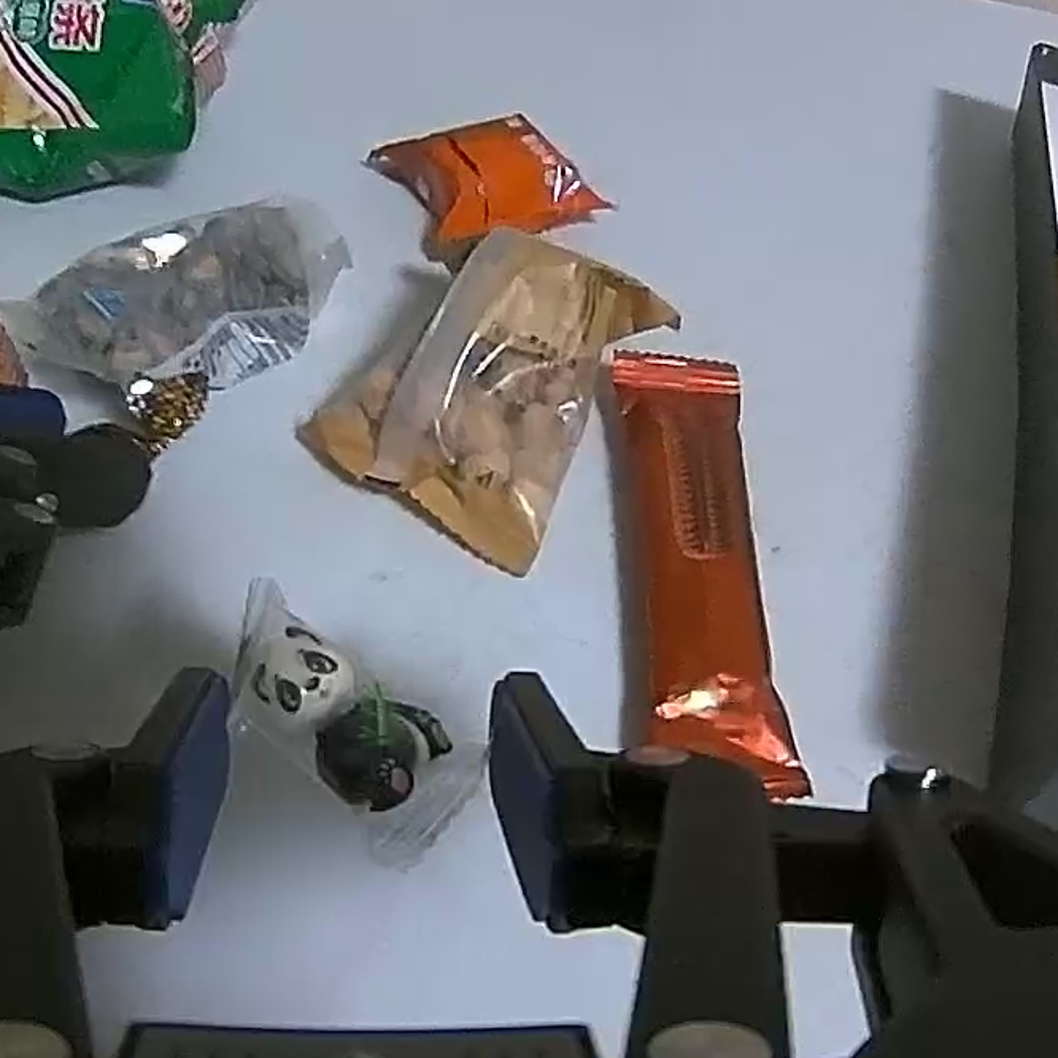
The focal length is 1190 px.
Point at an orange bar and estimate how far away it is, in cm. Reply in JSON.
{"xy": [685, 505], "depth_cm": 26.1}
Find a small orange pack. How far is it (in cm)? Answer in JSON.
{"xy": [491, 175], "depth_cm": 34.3}
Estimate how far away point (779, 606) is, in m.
0.255
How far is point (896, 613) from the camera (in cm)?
25.1
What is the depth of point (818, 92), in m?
0.419
